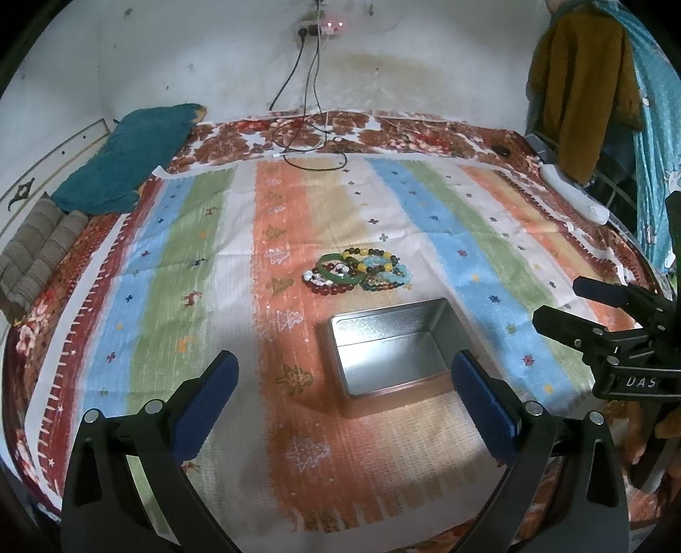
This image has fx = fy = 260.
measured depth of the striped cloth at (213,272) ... 370 mm
